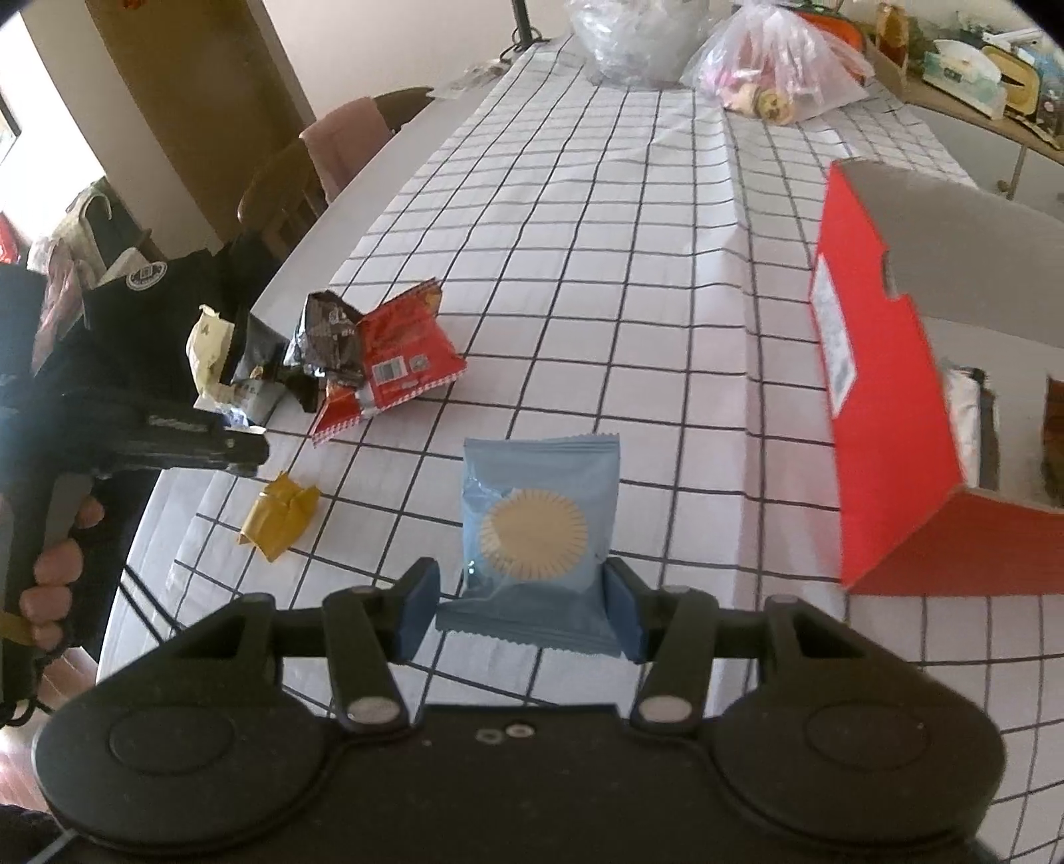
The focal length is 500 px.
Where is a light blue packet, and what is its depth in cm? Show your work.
Position in the image: (532, 532)
Opposite edges: (528, 441), (528, 643)
Apparent size = 643 − 441 = 202 px
Actual size ≈ 6.1 cm
Distance from the camera = focal length × actual size / apparent size = 500 × 6.1 / 202 = 15.1 cm
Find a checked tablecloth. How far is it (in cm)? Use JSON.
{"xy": [598, 265], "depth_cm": 33.4}
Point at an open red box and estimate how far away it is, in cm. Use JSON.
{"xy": [892, 425], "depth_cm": 15.1}
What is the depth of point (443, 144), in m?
0.526
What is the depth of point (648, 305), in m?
0.303
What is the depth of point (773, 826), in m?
0.035
